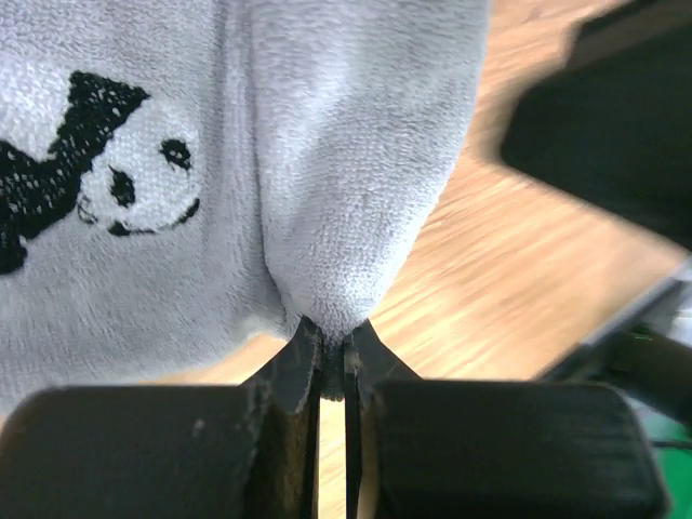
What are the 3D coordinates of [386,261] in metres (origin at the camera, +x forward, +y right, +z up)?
(0.119, 0.011, 0.000)

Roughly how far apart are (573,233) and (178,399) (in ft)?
0.95

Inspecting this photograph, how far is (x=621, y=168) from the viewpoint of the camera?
6.3 centimetres

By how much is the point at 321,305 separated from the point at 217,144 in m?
0.05

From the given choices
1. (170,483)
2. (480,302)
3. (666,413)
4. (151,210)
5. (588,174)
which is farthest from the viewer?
(666,413)

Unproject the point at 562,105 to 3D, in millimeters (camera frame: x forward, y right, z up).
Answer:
(63, 32, 23)

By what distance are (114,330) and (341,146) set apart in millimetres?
84

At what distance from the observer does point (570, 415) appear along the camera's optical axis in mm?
33

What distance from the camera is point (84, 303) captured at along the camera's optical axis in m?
0.12

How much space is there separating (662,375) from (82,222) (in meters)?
0.41

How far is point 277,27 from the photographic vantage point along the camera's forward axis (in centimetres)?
10.4

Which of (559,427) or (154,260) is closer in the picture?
(559,427)

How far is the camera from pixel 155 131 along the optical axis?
0.366 ft

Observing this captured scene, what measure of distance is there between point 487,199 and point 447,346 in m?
0.09

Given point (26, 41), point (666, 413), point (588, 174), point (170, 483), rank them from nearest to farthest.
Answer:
point (170, 483), point (588, 174), point (26, 41), point (666, 413)

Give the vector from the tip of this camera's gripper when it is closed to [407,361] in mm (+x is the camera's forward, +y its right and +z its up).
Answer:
(79, 36, -35)

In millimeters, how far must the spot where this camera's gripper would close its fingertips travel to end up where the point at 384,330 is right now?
66

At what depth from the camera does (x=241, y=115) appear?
0.384 ft

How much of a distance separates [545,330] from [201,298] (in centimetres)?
25.4

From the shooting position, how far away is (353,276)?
0.12 metres

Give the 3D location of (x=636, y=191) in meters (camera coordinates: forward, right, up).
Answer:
(0.063, 0.044, 0.011)

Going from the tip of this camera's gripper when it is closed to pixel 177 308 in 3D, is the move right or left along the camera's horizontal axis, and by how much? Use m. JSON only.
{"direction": "left", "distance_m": 0.049}

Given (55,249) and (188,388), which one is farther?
(55,249)

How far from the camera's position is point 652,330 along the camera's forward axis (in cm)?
37.0

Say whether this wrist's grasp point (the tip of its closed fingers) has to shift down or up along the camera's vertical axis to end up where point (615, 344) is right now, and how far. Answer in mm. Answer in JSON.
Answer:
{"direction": "down", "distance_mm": 53}

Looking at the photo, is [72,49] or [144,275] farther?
[144,275]

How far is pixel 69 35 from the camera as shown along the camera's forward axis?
95mm
